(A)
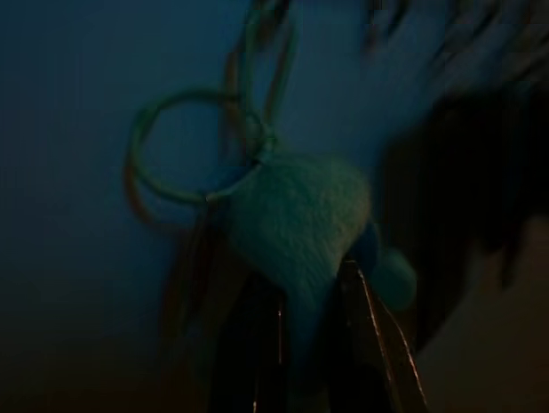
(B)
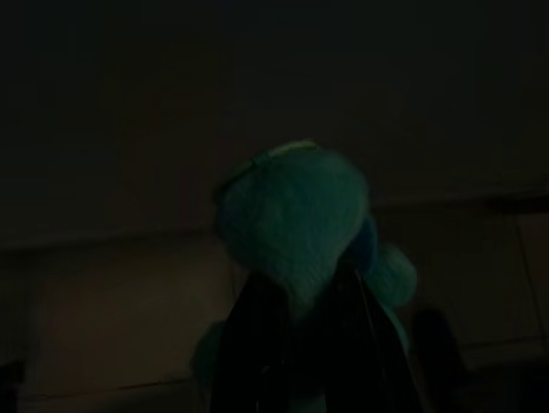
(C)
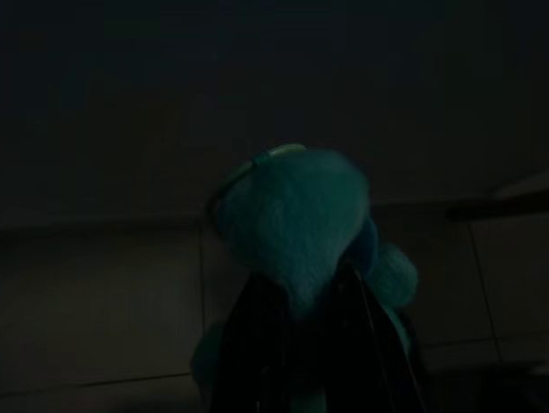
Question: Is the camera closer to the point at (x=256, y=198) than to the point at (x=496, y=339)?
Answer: yes

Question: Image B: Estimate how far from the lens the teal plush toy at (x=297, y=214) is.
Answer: 3.2 inches

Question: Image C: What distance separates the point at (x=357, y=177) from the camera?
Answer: 3.8 inches

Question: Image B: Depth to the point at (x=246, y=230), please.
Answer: 3.3 inches

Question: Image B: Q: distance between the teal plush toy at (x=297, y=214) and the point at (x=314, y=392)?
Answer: 1.6 inches

